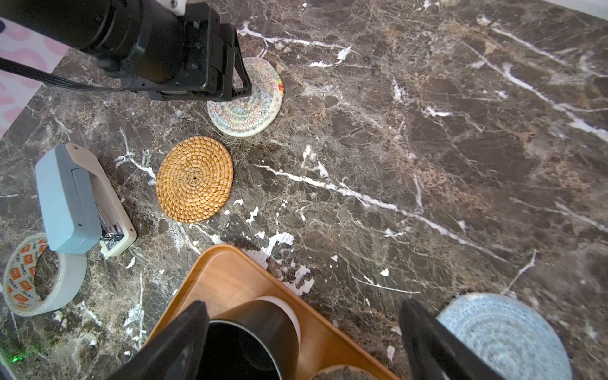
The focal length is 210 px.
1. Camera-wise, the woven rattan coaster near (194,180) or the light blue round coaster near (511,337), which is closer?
light blue round coaster
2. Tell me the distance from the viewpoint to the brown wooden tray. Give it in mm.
243
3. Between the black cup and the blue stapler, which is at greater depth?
blue stapler
